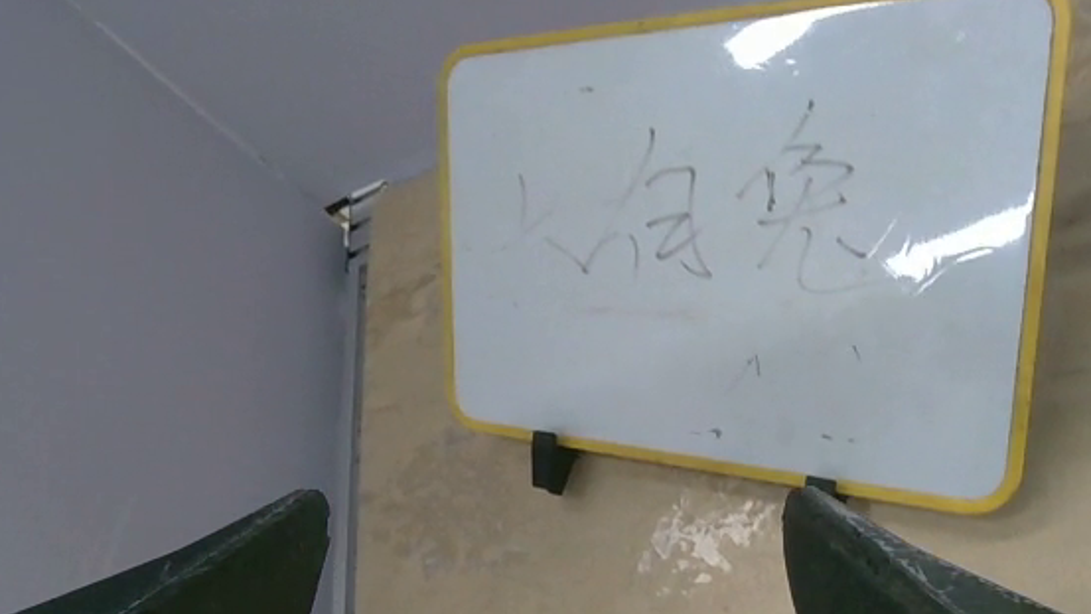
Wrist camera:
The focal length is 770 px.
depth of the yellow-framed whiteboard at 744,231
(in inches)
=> 13.7 inches
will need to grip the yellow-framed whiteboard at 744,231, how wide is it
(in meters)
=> 0.210 meters
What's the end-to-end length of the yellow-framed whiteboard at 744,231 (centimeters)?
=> 29.6 centimeters
